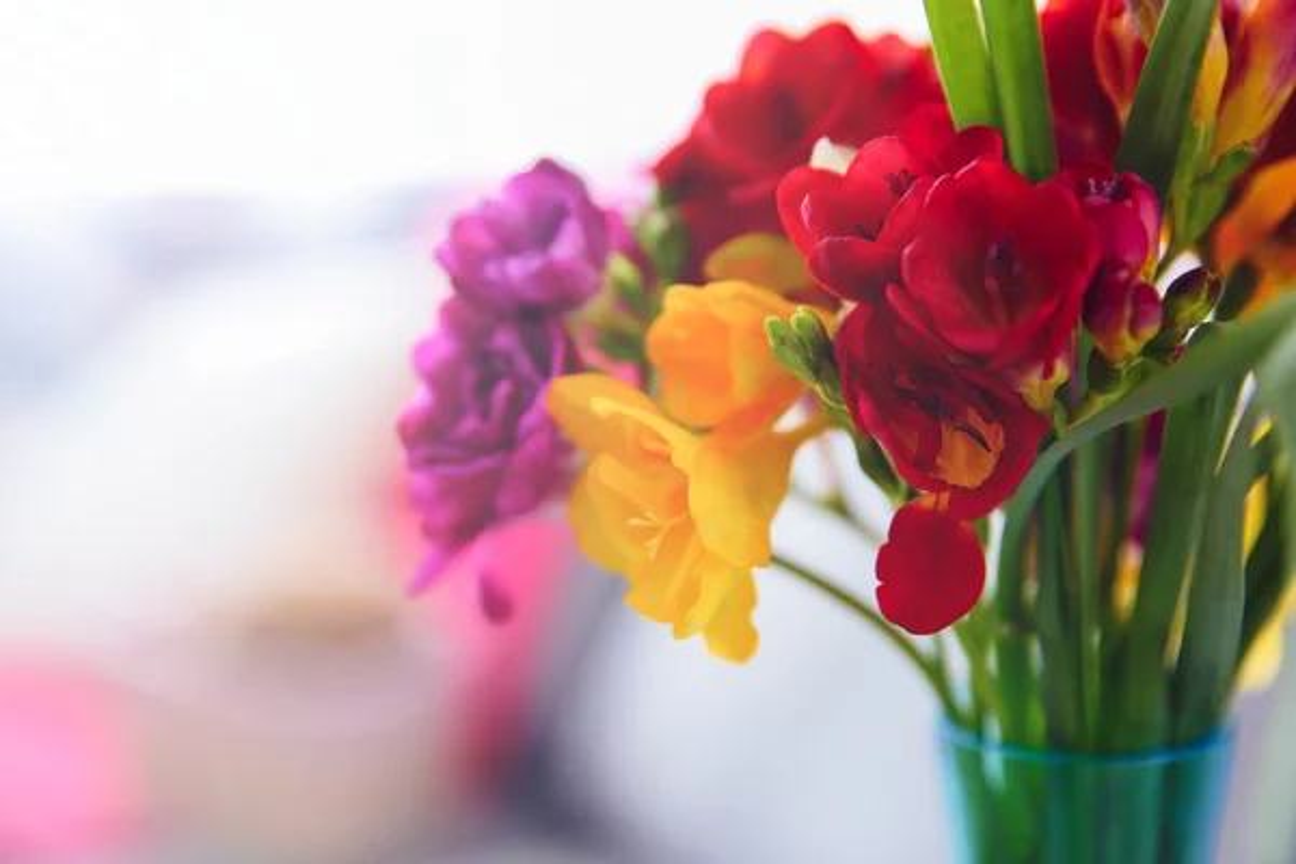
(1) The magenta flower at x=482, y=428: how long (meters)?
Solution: about 0.069 meters
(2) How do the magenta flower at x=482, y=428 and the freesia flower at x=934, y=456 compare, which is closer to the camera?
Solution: the freesia flower
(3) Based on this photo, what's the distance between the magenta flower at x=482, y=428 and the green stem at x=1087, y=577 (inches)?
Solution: about 5.9 inches
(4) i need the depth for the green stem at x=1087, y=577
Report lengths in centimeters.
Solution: about 47.5 centimeters
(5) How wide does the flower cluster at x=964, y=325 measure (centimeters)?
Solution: about 7.0 centimeters
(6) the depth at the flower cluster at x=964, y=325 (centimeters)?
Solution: about 41.2 centimeters
